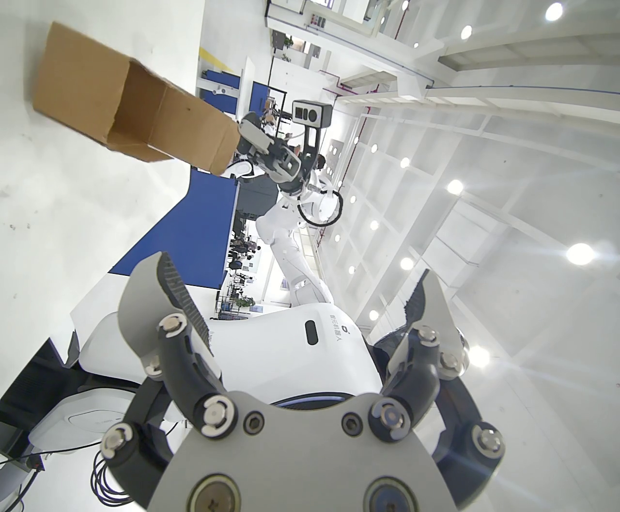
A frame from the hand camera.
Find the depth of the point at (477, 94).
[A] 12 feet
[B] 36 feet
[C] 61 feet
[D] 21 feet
[A] 12 feet
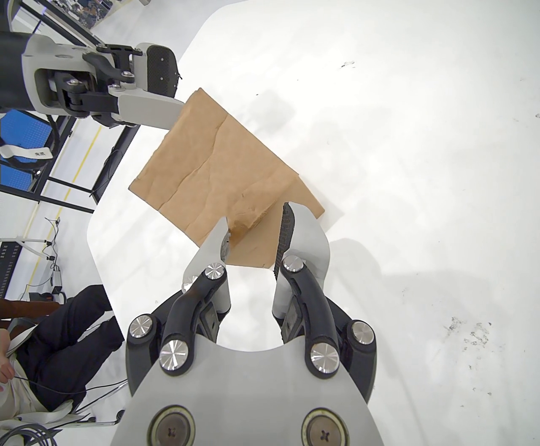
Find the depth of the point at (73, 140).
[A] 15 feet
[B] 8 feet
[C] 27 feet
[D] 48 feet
[B] 8 feet
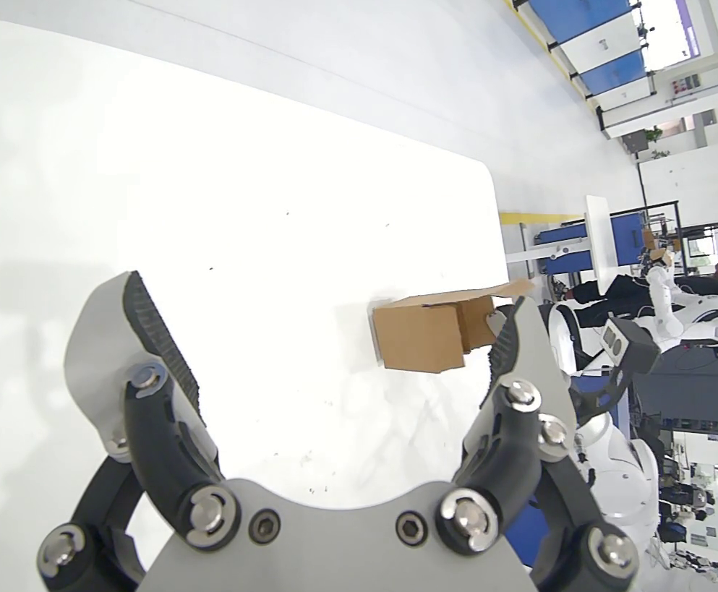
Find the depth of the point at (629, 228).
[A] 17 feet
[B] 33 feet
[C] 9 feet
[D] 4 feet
[C] 9 feet
